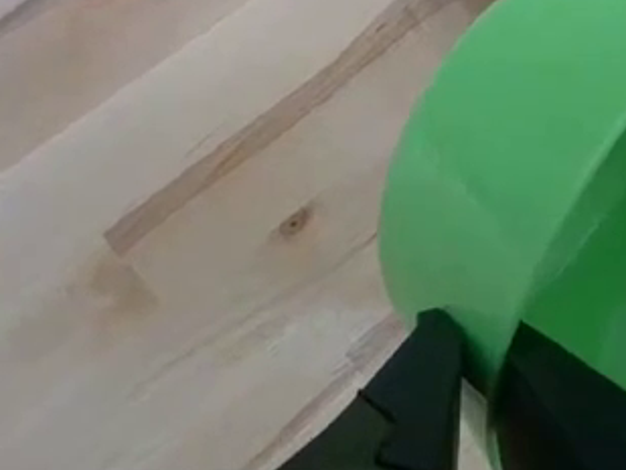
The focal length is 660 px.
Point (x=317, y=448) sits 6 cm from the camera.
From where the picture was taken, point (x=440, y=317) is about 10 cm away.
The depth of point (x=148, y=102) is 30 cm.
